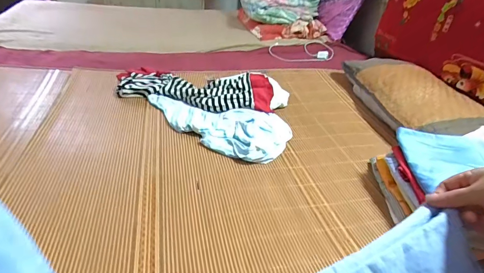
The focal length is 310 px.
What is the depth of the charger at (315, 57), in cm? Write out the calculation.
Edges: (268, 52), (333, 50)
Real span: about 33.6 cm
Span in the image = sqrt((333 - 268)^2 + (52 - 50)^2) = 65 px
Distance = focal length * real span / span in the image = 310 * 33.6 / 65 = 160.2 cm
